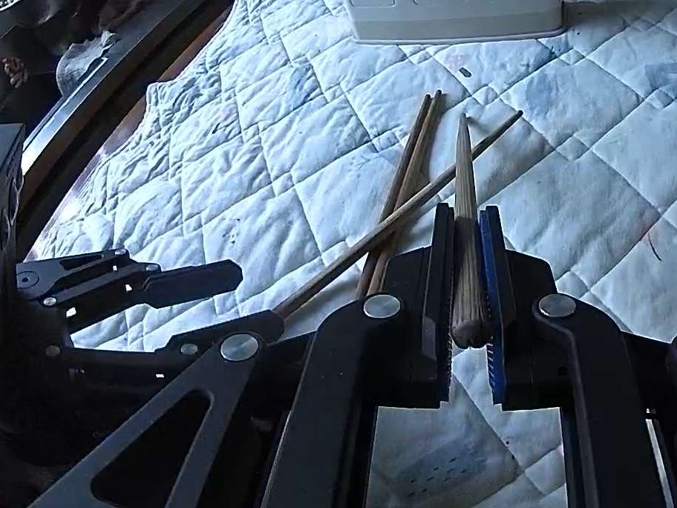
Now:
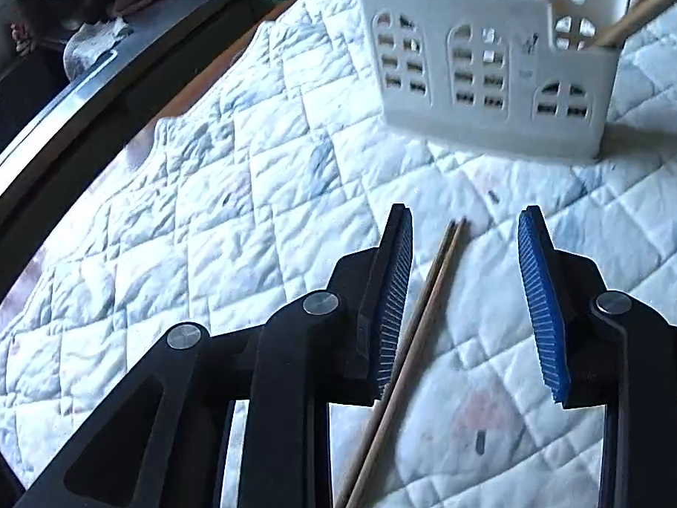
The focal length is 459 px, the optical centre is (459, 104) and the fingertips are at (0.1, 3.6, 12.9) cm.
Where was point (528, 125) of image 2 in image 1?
[487, 4]
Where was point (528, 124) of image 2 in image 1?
[486, 2]
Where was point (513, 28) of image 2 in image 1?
out of view
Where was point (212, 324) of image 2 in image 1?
[204, 234]
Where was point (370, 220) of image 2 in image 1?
[350, 112]
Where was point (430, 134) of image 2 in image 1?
[401, 38]
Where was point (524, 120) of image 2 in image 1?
out of view
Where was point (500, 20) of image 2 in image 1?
out of view
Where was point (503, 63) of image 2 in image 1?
out of view
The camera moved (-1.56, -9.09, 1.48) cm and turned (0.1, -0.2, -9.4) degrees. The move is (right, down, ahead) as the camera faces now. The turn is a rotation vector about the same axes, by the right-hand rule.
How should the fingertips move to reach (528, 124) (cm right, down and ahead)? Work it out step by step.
In image 1: (486, 2)
Lens distortion: small
Corrected for the turn = (486, 2) rotated by (-0.1, 0.2, 9.4) degrees = (504, 9)
Shift in y = 9 - 124 = -115 px
Pixels from centre = 9 - 104 = -95 px
Depth = (focal length * move down - pixels from centre * move ahead) / shift = (459 * (-9.09) - (-95) * 1.48) / (-115) = (-4172.31 - (-140.6)) / (-115) = -4031.71 / (-115) = 35.1 cm
Right of the camera = (x - centre x) * depth / focal length = (528 - 459) * 35.1 / 459 = 5.3 cm
Down from the camera = (y - centre y) * depth / focal length = (124 - 104) * 35.1 / 459 = 1.5 cm
Offset = (right, down, depth) - fingertips = (5.3, 1.5, 35.1) - (0.1, 3.6, 12.9) = (5.2, -2.1, 22.2) cm
Between the fingers? no
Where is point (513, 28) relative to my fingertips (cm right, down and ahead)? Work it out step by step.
In image 1: out of view, so can't triangulate
Depth by eye: about 29.1 cm
Right of the camera = (x - centre x) * depth / focal length = (513 - 459) * 29.1 / 459 = 3.4 cm
Down from the camera = (y - centre y) * depth / focal length = (28 - 104) * 29.1 / 459 = -4.8 cm
Offset = (right, down, depth) - fingertips = (3.4, -4.8, 29.1) - (0.1, 3.6, 12.9) = (3.3, -8.4, 16.2) cm
Between the fingers? no
